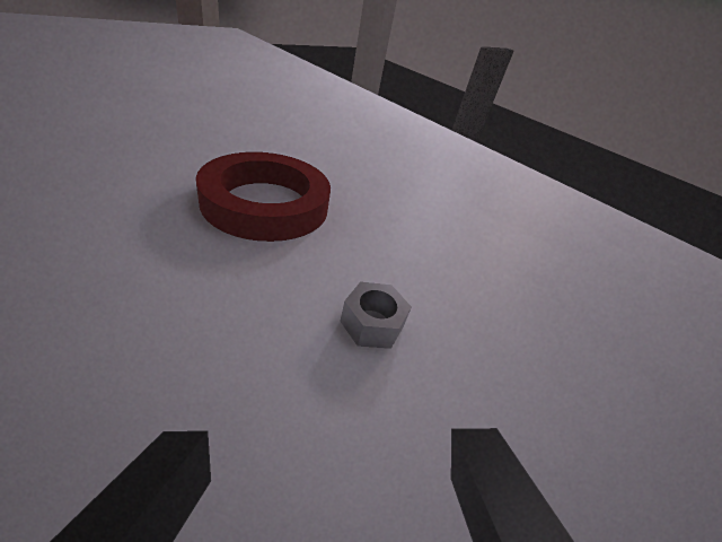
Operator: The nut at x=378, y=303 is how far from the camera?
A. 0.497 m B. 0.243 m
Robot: B. 0.243 m
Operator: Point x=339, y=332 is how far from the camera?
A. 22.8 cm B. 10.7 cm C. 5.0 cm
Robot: A. 22.8 cm
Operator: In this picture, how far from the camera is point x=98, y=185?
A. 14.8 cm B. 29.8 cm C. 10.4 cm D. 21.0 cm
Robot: B. 29.8 cm
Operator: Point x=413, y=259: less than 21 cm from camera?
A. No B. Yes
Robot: A. No
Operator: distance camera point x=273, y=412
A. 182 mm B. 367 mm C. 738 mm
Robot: A. 182 mm
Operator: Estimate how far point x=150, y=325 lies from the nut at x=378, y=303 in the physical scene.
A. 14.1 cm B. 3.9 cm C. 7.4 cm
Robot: A. 14.1 cm
